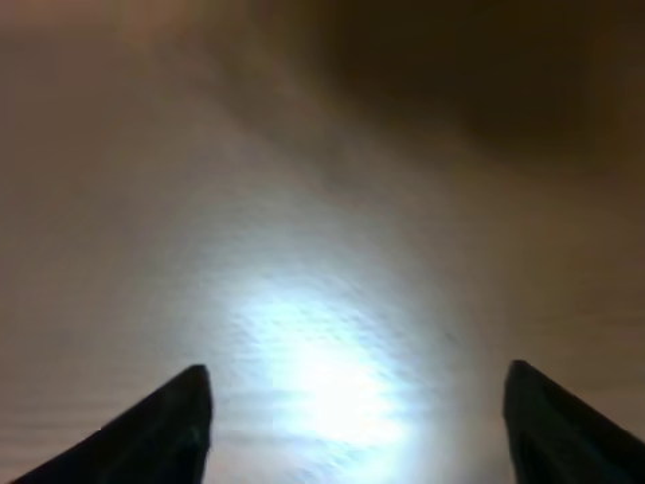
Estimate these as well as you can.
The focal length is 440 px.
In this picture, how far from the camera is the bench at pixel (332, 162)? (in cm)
approximately 16.0 centimetres
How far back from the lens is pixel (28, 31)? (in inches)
approximately 6.2 inches
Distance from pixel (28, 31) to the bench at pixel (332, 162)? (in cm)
approximately 11.5 centimetres
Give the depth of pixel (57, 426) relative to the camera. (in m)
approximately 0.202 metres
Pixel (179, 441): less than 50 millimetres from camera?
no
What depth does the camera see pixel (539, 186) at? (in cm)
approximately 15.4 centimetres
